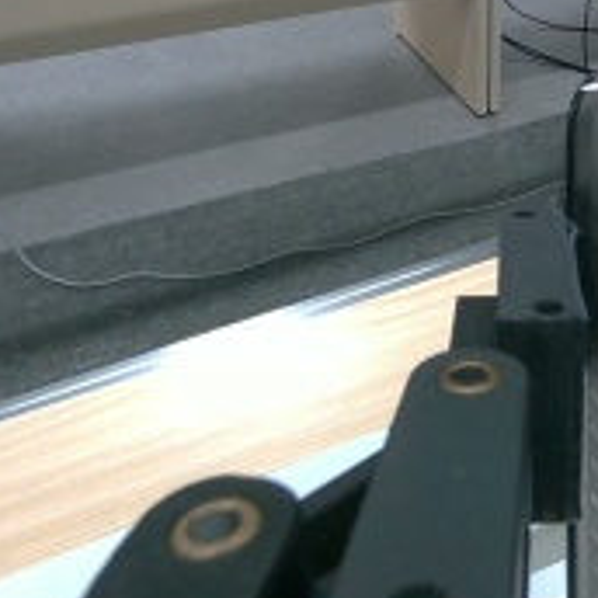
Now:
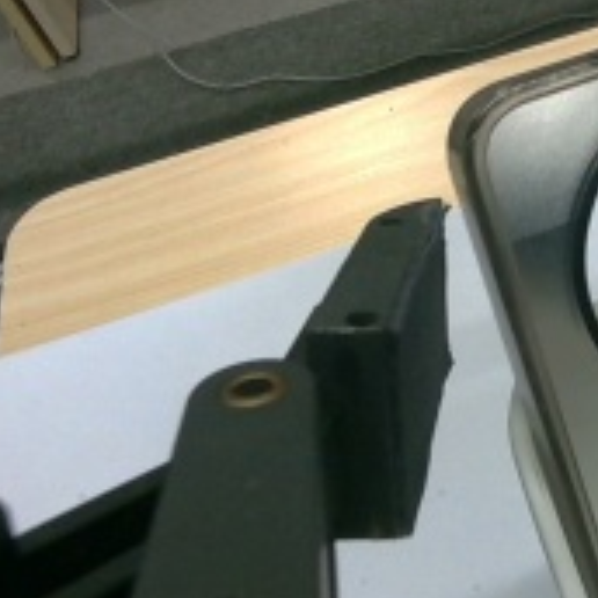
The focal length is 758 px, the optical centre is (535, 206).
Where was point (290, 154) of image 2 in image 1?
[169, 399]
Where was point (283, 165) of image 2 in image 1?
[162, 409]
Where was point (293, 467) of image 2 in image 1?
on the gripper
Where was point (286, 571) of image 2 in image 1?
on the gripper
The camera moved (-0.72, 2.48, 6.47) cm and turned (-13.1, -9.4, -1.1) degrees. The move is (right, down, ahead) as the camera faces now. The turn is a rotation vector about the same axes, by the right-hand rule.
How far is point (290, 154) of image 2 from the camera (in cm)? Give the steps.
Match in image 1: (169, 399)
Lens distortion: small
Corrected for the turn = (169, 399) rotated by (13.1, 9.4, 1.1) degrees = (319, 210)
Shift in y = 210 − 154 = 56 px
Pixels from centre = 210 − 206 = 4 px
Depth = (focal length × move down − pixels from centre × move ahead) / shift = (758 × 2.48 − 4 × 6.47) / 56 = (1879.84 − 25.88) / 56 = 1853.96 / 56 = 33.1 cm
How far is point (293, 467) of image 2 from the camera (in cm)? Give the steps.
Match in image 1: it moves with the camera, so can't triangulate
Depth by eye ≈ 5.7 cm
